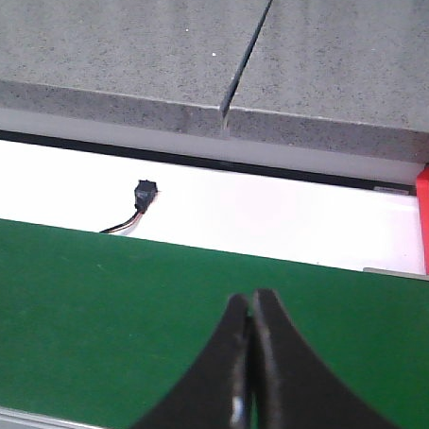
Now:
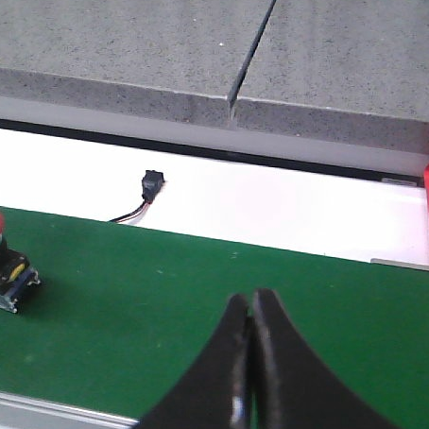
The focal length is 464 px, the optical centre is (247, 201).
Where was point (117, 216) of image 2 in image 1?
[109, 227]
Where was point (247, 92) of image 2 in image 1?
[239, 102]
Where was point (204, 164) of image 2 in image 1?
[197, 174]
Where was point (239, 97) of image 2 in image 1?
[231, 107]
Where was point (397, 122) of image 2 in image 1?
[388, 131]
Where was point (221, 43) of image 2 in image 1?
[214, 54]
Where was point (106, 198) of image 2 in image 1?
[99, 208]
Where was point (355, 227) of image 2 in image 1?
[348, 235]
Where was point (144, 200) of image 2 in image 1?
[136, 210]
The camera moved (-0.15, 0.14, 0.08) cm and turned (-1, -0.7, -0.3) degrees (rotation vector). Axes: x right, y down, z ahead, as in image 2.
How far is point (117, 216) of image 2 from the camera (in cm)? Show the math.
In image 1: (109, 227)
Lens distortion: small
Corrected for the turn = (109, 227) rotated by (1, 0.7, 0.3) degrees = (115, 218)
Disparity in x = 115 - 117 = -2 px, too small to triangulate
Depth by eye ~ 49.3 cm
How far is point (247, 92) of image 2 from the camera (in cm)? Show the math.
In image 1: (239, 102)
Lens distortion: small
Corrected for the turn = (239, 102) rotated by (1, 0.7, 0.3) degrees = (245, 93)
Disparity in x = 245 - 247 = -2 px, too small to triangulate
Depth by eye ~ 48.8 cm
